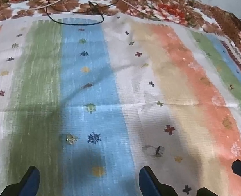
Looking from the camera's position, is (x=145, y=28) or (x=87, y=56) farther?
(x=145, y=28)

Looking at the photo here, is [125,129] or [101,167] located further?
[125,129]

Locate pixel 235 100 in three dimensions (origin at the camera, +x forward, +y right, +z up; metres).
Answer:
(0.461, 0.369, 0.010)

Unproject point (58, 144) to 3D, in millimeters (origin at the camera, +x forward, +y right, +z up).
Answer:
(259, -100, -74)

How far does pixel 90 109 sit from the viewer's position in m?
0.316

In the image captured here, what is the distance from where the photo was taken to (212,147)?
32.0cm

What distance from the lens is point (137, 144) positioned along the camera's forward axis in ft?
0.945

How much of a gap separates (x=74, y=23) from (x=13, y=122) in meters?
0.401

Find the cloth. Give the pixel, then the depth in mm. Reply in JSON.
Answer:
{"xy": [179, 72], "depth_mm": 454}

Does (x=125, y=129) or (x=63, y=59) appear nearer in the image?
(x=125, y=129)

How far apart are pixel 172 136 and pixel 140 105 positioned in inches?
3.41

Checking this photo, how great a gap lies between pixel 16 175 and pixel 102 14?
608 mm

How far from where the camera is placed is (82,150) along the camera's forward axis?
261mm

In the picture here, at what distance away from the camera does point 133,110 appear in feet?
1.093

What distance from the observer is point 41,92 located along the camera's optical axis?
319mm

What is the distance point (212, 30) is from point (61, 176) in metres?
0.936

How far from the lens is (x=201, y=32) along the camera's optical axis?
0.724 metres

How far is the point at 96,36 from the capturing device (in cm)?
48.9
